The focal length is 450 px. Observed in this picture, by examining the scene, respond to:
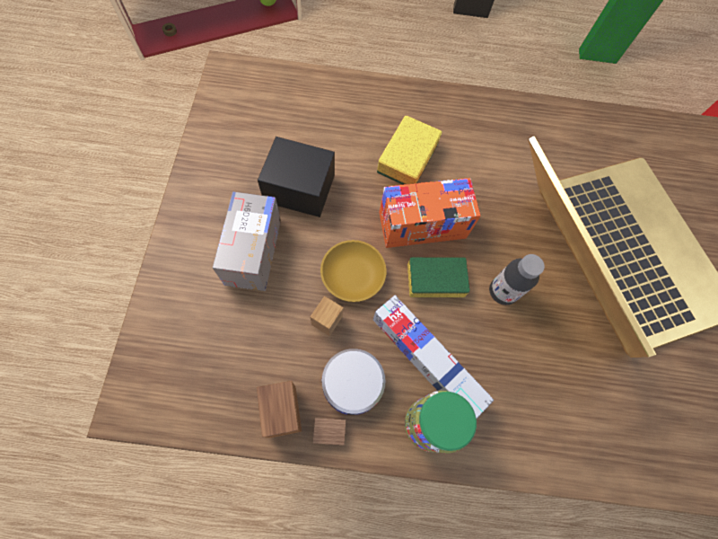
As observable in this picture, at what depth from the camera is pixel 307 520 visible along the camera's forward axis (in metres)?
1.282

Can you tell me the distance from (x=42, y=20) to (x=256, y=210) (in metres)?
1.984

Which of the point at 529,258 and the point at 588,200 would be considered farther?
the point at 588,200

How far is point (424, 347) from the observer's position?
0.610 m

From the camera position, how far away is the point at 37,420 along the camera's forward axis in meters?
1.339

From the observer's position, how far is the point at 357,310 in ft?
2.199

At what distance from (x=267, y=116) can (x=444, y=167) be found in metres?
0.322

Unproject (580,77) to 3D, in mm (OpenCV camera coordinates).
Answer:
(954, -826, 1942)

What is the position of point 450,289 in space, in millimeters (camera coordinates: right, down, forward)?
(135, 30, 661)

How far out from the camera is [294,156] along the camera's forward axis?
683 mm

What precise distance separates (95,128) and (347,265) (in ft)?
5.001

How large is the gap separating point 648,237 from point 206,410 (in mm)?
725

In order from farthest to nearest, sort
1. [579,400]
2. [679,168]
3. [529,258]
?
1. [679,168]
2. [579,400]
3. [529,258]

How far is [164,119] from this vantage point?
1.752 metres

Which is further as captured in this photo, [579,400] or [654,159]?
[654,159]

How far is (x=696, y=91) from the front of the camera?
6.393 ft

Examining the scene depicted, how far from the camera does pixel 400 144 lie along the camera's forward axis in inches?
29.13
